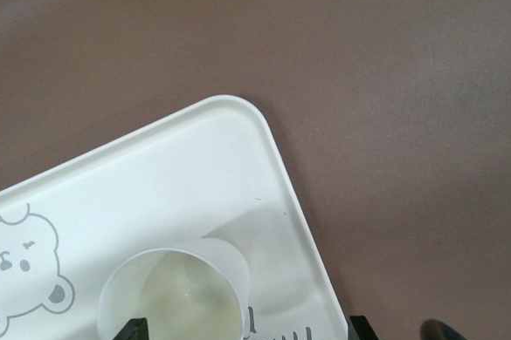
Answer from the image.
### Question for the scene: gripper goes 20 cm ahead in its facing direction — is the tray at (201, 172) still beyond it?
no

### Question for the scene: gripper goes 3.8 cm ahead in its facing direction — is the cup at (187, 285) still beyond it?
yes

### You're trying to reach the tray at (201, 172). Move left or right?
left

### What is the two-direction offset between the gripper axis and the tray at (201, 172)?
3.8 cm left; 6.9 cm up

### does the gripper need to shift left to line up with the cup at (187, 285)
yes

